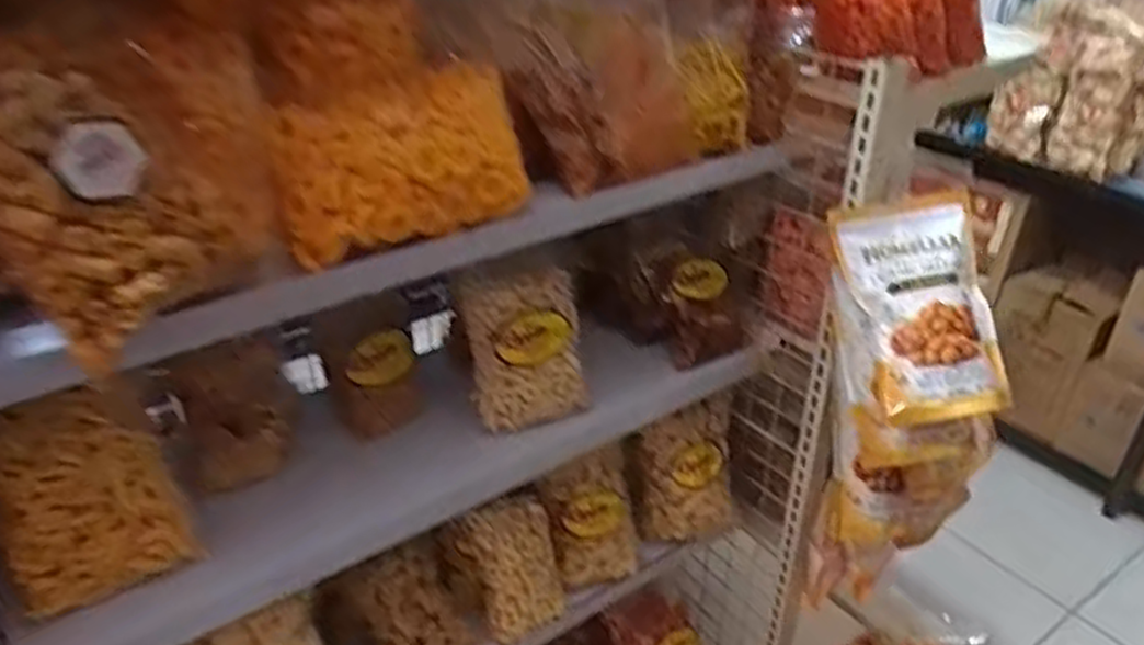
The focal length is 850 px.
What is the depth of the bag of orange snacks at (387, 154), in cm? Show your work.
Edge pixels: (279, 201), (517, 138)
Real span ≈ 21.8 cm
Span in pixels = √((517 − 279)² + (201 − 138)²) = 246 px
Depth = focal length × real span / span in pixels = 850 × 21.8 / 246 = 75.3 cm
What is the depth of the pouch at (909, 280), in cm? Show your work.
Edge pixels: (888, 205), (941, 422)
Real span ≈ 25.8 cm
Span in pixels = √((941 − 888)² + (422 − 205)²) = 223 px
Depth = focal length × real span / span in pixels = 850 × 25.8 / 223 = 98.3 cm
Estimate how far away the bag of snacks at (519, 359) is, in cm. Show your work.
Edge pixels: (498, 267), (530, 427)
Real span ≈ 19.5 cm
Span in pixels = √((530 − 498)² + (427 − 267)²) = 163 px
Depth = focal length × real span / span in pixels = 850 × 19.5 / 163 = 101.7 cm
